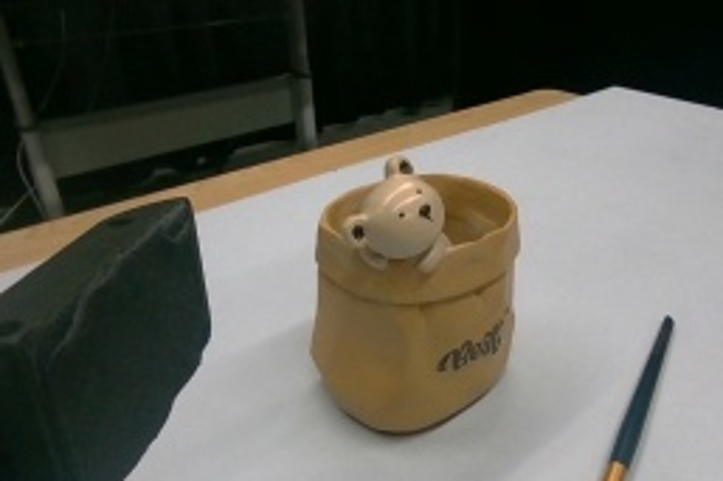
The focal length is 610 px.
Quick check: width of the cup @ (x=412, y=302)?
7.5 cm.
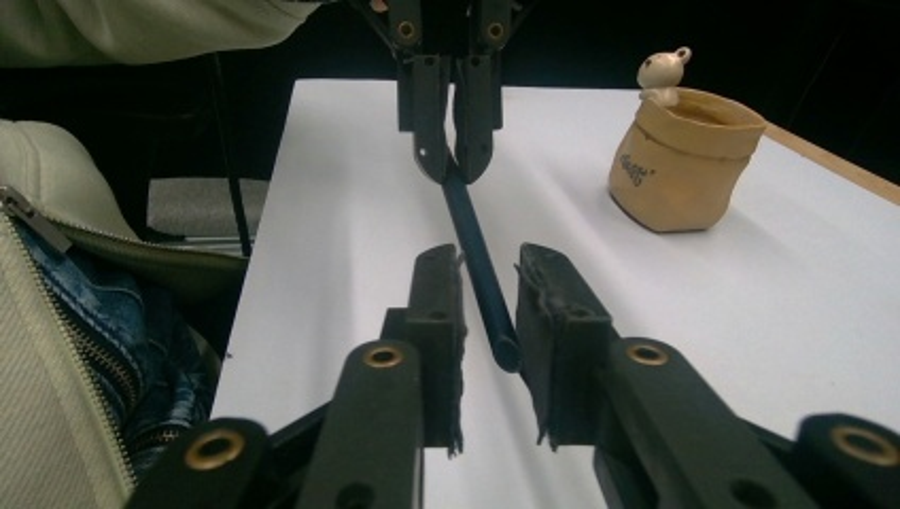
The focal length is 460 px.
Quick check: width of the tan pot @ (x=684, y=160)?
7.3 cm.
